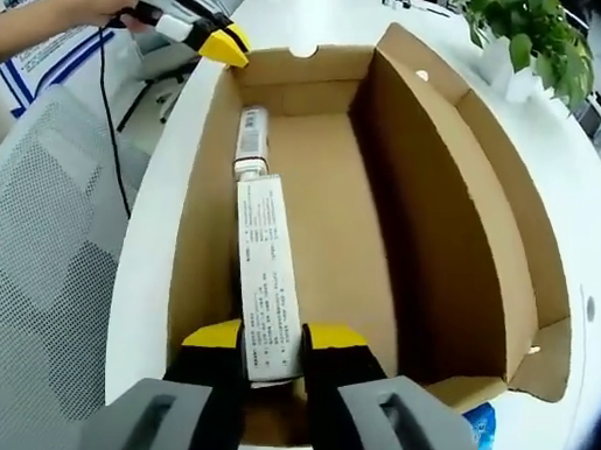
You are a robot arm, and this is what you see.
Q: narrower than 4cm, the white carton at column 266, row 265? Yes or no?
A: yes
